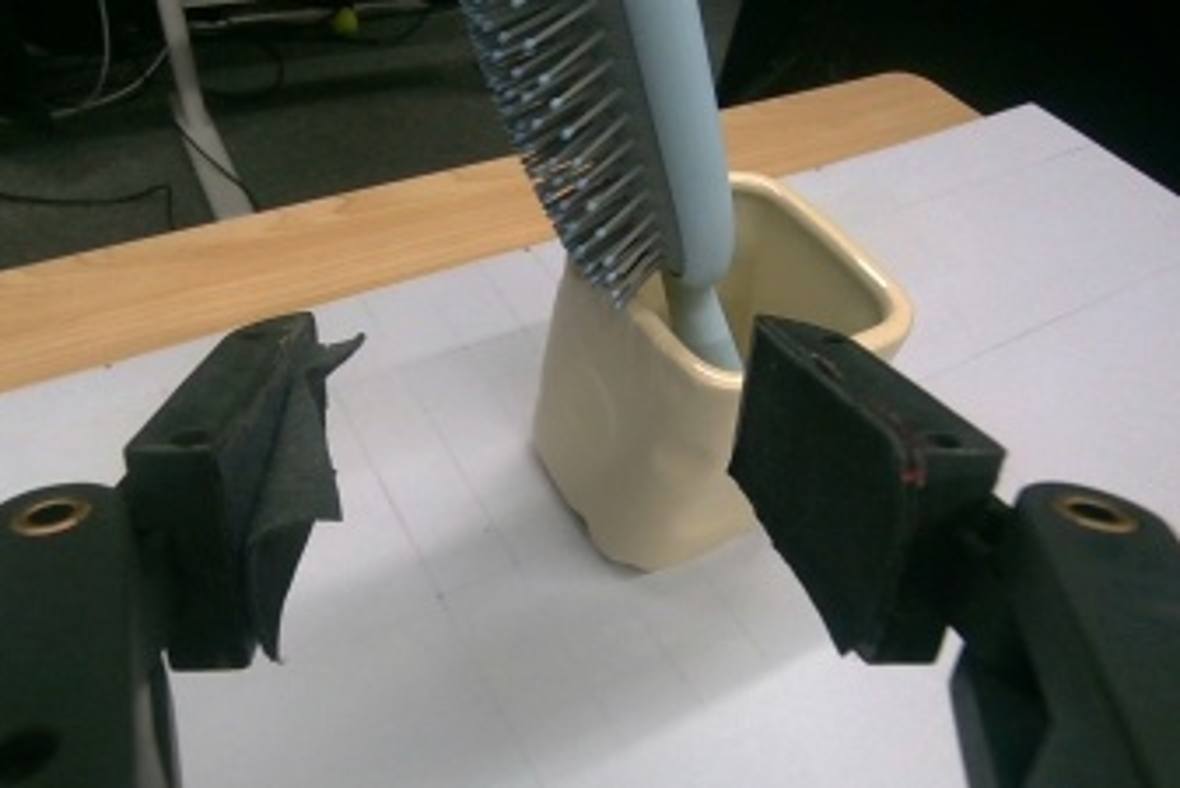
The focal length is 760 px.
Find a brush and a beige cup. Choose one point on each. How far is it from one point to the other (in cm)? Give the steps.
Brush: at (593, 64), depth ≈ 16.5 cm
Beige cup: at (635, 408), depth ≈ 21.5 cm
Difference in the image plane ≈ 7.6 cm
Depth difference = 21.5 − 16.5 = 5.0 cm
Distance = √(difference in the image plane² + depth difference²) = √(7.6² + 5.0²) = 9.1 cm
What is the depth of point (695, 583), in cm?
27.6
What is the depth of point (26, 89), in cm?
131.0
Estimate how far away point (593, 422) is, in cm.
24.1
